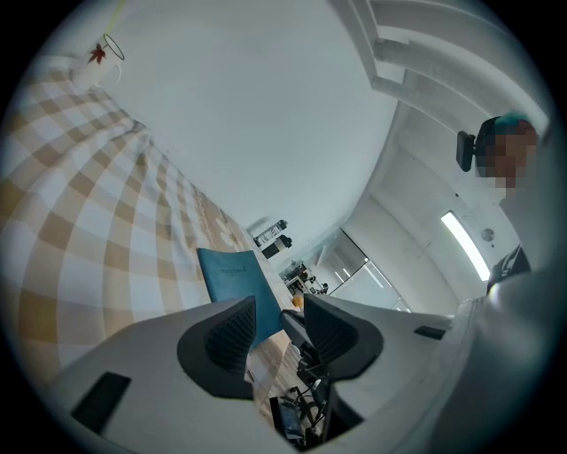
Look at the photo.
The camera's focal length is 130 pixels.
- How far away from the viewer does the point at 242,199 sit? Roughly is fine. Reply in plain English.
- Close to 0.66 metres.
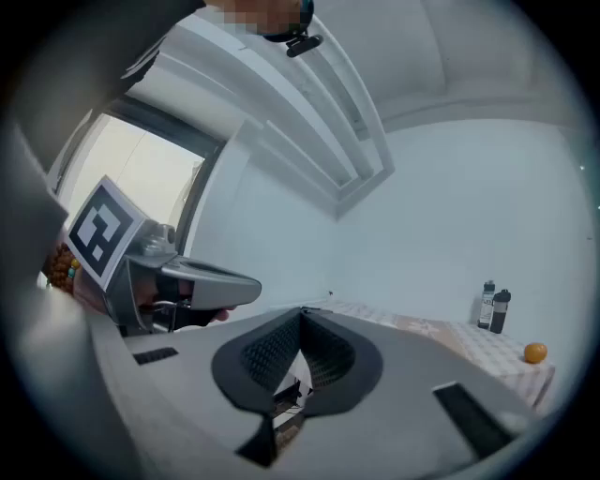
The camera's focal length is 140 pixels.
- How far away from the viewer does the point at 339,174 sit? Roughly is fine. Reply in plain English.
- Close to 1.30 metres.
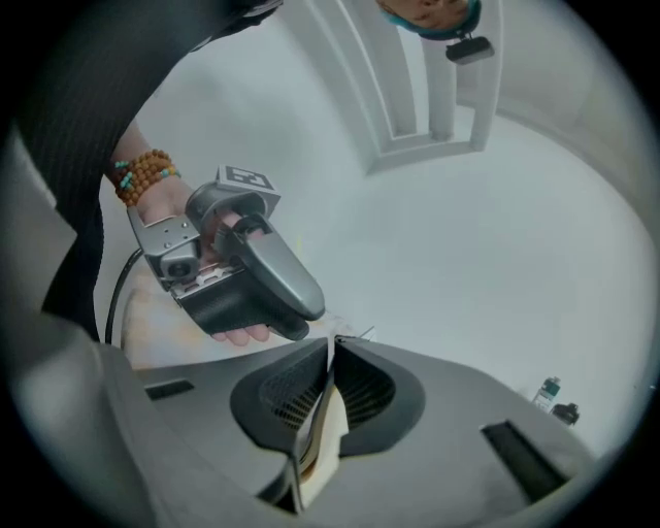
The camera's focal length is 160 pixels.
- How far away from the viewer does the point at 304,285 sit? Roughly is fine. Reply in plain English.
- Close to 0.11 metres.
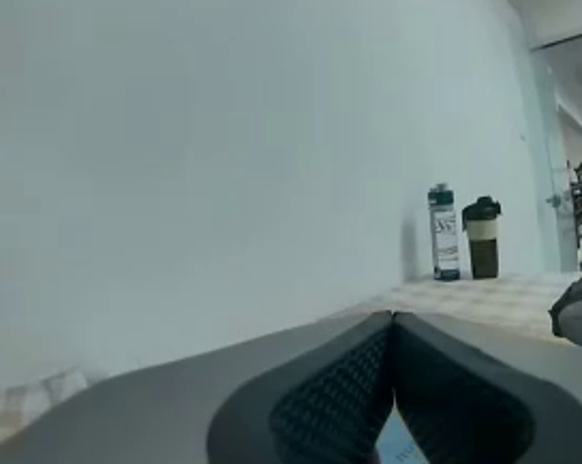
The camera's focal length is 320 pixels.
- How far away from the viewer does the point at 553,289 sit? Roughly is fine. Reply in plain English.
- Close to 0.54 metres.
